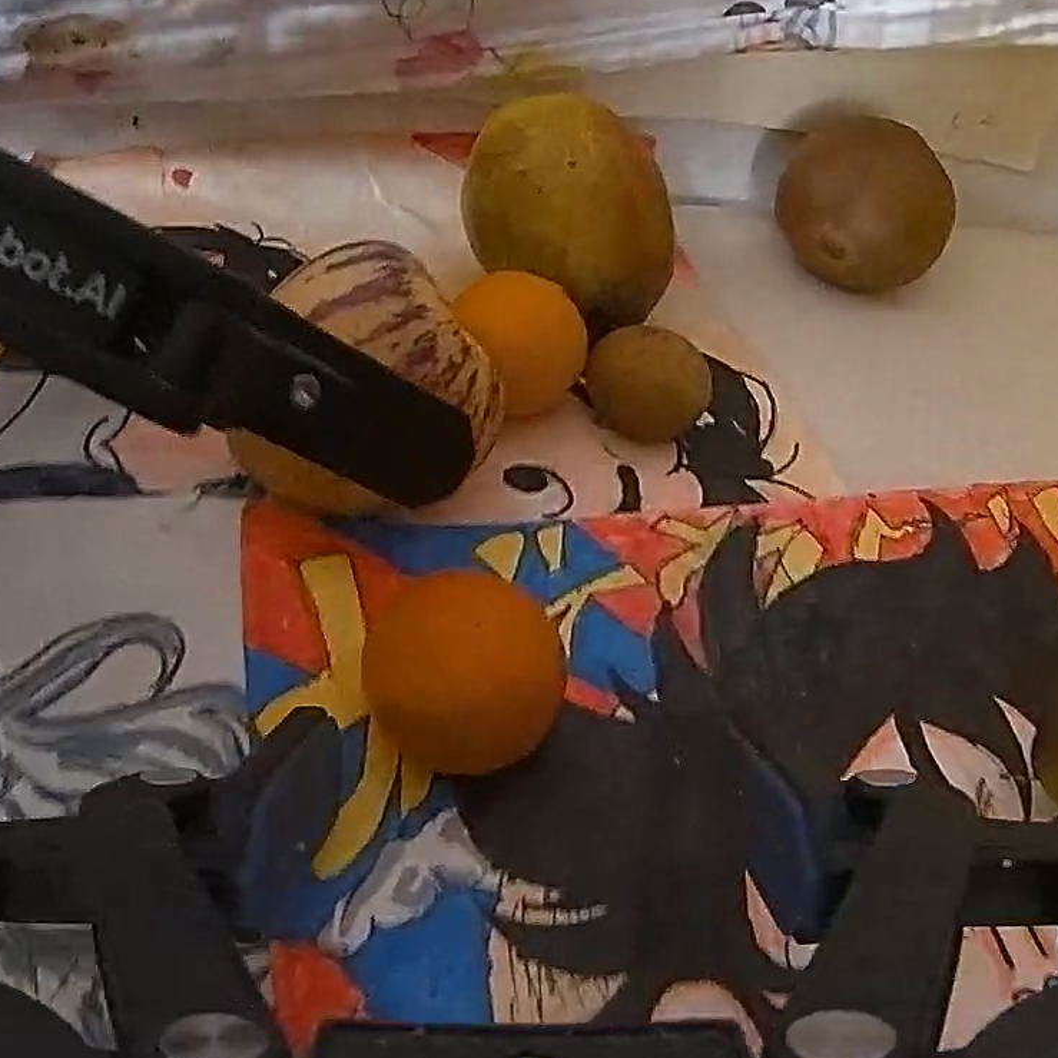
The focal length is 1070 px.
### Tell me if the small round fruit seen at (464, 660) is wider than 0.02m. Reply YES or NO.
YES

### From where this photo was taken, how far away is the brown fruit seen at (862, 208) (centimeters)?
29.9

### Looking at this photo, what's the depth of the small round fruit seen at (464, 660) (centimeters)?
16.2

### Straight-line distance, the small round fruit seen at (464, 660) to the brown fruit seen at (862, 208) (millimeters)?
204

